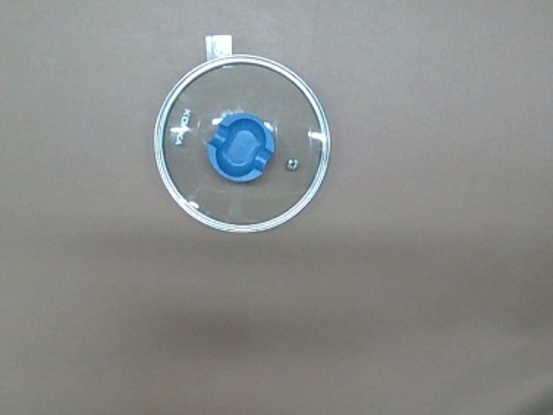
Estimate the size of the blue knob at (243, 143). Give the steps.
Real span: about 6.3 cm
Edges: (225, 178), (257, 117)
Span in the image = sqrt((257 - 225)^2 + (178 - 117)^2) = 69 px
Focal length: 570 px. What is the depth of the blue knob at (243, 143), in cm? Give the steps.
Distance = focal length * real span / span in the image = 570 * 6.3 / 69 = 52.0 cm
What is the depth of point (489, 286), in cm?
60.2
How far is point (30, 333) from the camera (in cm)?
60.4
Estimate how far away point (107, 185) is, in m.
0.569
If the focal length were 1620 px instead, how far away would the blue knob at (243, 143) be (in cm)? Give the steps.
Distance = focal length * real span / span in the image = 1620 * 6.3 / 69 = 147.9 cm
